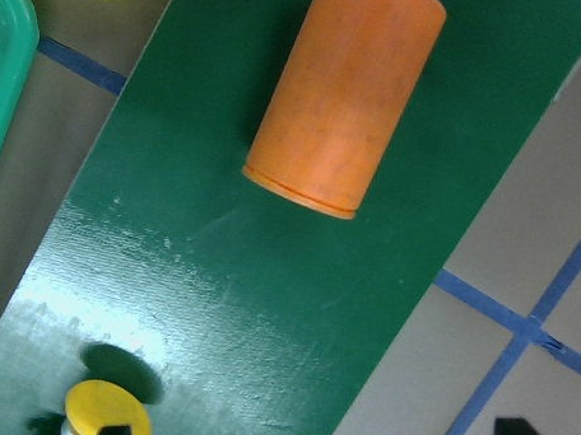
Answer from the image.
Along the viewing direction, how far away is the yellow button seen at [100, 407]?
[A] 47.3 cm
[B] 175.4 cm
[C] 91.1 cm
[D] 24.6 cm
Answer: D
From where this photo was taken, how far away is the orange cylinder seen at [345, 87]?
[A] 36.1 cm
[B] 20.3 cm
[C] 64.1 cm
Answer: B
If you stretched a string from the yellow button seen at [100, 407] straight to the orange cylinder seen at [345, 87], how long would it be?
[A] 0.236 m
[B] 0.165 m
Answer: B
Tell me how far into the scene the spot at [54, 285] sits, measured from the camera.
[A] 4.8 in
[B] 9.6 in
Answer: B
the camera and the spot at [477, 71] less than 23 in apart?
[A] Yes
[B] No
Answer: A
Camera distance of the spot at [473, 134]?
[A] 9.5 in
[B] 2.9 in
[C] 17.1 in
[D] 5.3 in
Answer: A
